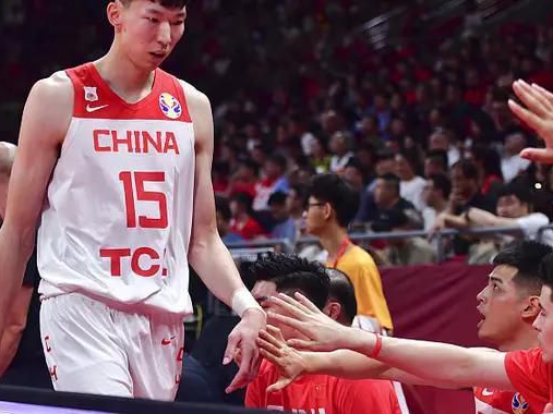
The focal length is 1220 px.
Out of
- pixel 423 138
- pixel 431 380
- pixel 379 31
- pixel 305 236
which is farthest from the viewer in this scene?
pixel 379 31

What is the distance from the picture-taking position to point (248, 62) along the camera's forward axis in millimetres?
20604

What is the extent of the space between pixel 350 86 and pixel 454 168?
8.19 metres

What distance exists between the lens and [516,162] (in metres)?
11.3

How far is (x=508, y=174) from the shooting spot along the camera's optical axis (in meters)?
11.3

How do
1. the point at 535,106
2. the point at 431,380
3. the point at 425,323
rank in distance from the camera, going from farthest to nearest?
the point at 425,323 > the point at 431,380 > the point at 535,106

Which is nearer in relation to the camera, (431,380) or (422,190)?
(431,380)

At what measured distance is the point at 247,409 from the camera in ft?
7.50

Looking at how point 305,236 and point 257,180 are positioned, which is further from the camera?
point 257,180

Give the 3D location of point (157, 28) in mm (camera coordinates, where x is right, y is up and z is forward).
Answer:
(-364, 546, 3733)

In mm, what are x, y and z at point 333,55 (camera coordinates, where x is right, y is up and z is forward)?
(907, 2435, 19581)

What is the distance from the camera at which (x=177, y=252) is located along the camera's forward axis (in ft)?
12.6

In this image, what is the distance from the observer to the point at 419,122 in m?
14.5

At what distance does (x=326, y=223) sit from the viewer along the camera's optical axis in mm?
7449

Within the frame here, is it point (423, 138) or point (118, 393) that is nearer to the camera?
point (118, 393)

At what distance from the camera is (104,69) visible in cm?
384

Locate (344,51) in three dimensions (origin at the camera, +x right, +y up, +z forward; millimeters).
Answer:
(1069, 2460, 19367)

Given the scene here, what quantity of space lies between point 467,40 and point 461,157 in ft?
19.4

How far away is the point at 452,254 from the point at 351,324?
11.7ft

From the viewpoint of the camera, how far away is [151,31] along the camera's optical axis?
3731 millimetres

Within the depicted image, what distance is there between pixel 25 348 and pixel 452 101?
1033cm

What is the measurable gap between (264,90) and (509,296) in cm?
1515

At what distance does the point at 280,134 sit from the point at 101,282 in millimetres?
12914
